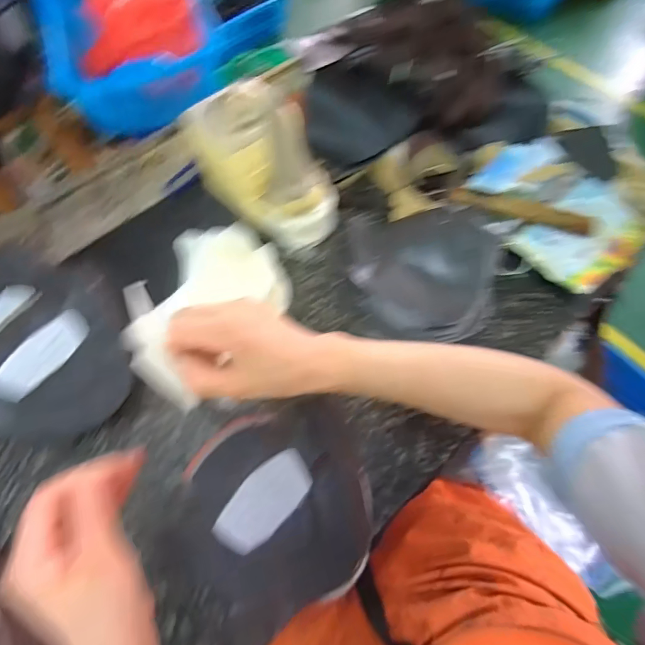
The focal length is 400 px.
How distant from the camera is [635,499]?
22.8 cm

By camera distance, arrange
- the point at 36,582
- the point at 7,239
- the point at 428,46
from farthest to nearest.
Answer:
the point at 428,46
the point at 7,239
the point at 36,582

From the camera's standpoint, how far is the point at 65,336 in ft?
1.439

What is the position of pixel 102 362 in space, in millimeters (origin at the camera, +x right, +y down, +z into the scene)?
(-241, 44, 435)

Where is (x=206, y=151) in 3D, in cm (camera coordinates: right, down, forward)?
(-15.6, -23.1, 53.7)

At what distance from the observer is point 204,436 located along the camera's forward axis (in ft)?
1.457

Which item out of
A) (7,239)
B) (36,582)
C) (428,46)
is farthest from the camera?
(428,46)

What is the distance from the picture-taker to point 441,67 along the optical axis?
53.6 centimetres

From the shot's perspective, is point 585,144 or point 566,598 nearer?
point 566,598

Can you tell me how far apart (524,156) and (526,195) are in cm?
5.3

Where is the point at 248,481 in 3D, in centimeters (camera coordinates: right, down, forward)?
(-7.4, 15.9, 39.8)

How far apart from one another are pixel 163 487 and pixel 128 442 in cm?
6.6

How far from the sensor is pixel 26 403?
410 millimetres

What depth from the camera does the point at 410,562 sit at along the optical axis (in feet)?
1.533

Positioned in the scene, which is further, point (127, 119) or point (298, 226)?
point (127, 119)

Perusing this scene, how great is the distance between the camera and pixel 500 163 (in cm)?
54.3

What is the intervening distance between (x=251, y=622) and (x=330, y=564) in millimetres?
90

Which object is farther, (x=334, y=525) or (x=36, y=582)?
(x=334, y=525)

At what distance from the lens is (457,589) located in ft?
1.379

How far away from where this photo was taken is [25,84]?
1055 millimetres

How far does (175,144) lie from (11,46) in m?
0.879

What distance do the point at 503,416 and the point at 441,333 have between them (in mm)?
163

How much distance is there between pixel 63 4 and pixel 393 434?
1411mm
